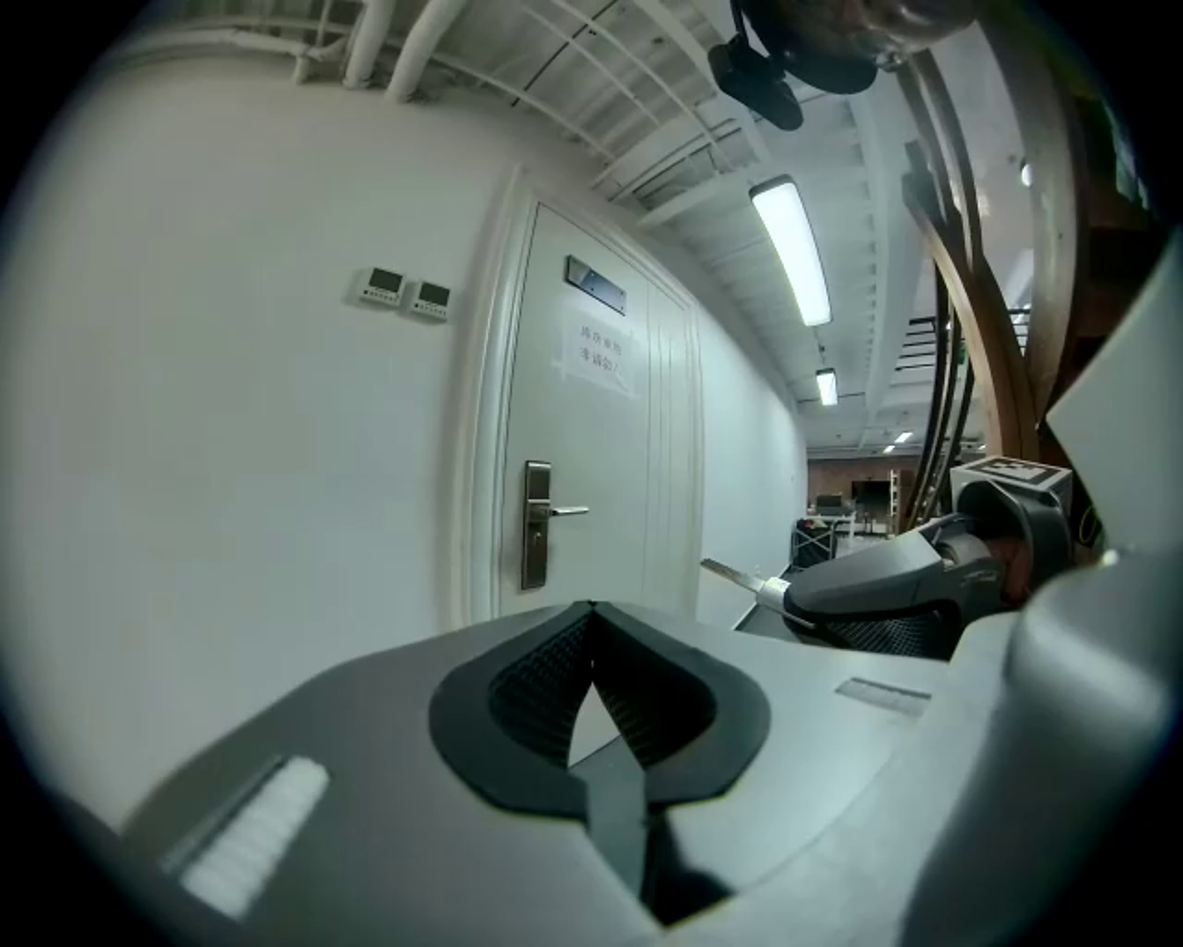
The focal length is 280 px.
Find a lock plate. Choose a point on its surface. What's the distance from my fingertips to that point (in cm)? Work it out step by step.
Where the fingertips would meet: pixel (610, 596), depth ≈ 11.0 cm
Lock plate: pixel (536, 529), depth ≈ 69.1 cm
Forward = object depth - fingertip depth = 69.1 - 11.0 = 58.1 cm
Right of the fingertips ≈ -14.5 cm
Down from the fingertips ≈ 10.4 cm
Straight-line distance = √(forward² + right² + down²) = √(58.1² + (-14.5)² + 10.4²) = 60.8 cm
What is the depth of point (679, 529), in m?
1.14
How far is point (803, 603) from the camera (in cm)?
10.9
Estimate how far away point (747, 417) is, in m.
1.83
